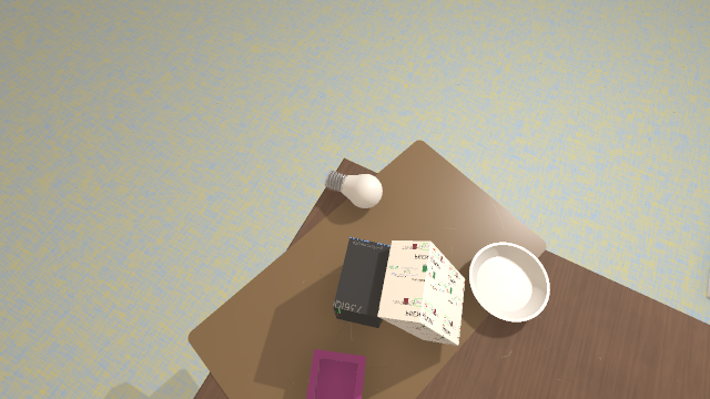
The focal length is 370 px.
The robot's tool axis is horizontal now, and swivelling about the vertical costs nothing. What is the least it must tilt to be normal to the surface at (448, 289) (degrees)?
31
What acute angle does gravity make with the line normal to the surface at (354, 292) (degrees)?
0
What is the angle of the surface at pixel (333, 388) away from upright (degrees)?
90
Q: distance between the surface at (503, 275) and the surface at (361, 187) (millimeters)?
216
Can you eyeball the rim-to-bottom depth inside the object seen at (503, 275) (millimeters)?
16
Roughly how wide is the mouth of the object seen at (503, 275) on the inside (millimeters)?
92
